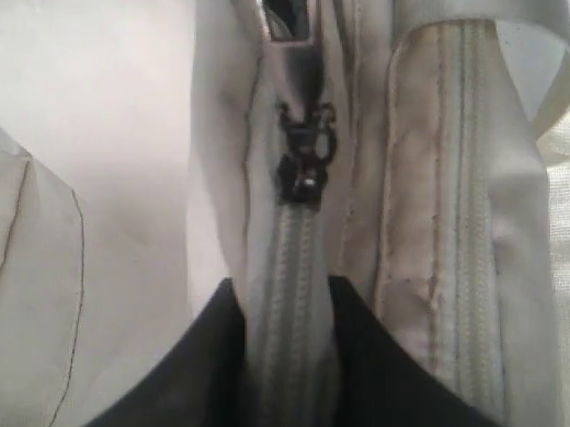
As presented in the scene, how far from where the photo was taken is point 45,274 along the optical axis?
0.283 m

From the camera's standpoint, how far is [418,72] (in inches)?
5.86

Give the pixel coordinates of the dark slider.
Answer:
(305, 149)

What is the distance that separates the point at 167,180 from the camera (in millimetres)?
205

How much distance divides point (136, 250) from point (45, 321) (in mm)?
62

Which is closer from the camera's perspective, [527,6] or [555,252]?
[527,6]

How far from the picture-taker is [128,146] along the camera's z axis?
0.196 meters

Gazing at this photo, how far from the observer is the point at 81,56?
0.171 metres

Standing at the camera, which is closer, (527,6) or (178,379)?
(178,379)

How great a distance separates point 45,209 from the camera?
29.3 centimetres

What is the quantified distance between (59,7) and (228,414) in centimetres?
13.7

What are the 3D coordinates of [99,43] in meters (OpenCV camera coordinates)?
(-0.058, -0.053, 0.166)

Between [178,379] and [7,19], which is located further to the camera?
[7,19]

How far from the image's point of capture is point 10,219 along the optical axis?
29.9 cm

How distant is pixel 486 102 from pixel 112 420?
120 millimetres

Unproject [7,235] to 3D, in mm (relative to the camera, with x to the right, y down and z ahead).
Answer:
(-152, 12, 297)

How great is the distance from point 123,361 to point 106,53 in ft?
0.475

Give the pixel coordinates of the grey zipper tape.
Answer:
[294, 247]

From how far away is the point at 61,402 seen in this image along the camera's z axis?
25.8 cm
